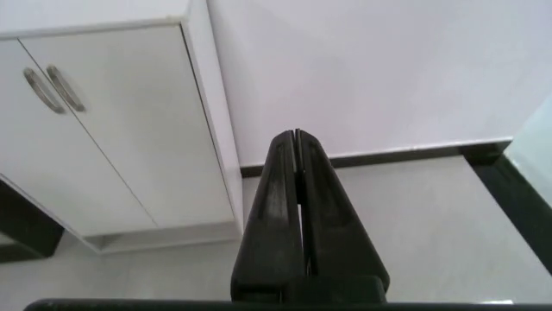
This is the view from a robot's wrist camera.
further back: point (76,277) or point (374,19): Point (76,277).
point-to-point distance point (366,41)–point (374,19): 0.072 m.
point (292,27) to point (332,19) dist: 0.119 m.
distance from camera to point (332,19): 0.828 m.
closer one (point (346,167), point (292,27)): Point (292,27).
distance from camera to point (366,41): 0.901 m.
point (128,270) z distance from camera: 0.991 m.
